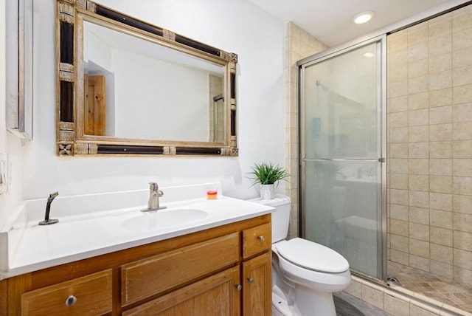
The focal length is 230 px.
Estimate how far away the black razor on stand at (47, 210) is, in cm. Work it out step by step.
Edges: (50, 193), (50, 224)
Real span ~ 12.9 cm
Span in the image = 224 - 193 = 31 px
Distance = focal length * real span / span in the image = 230 * 12.9 / 31 = 95.7 cm
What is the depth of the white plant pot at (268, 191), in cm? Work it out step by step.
Edges: (267, 184), (267, 199)
Real span ~ 11.7 cm
Span in the image = 199 - 184 = 15 px
Distance = focal length * real span / span in the image = 230 * 11.7 / 15 = 179.4 cm
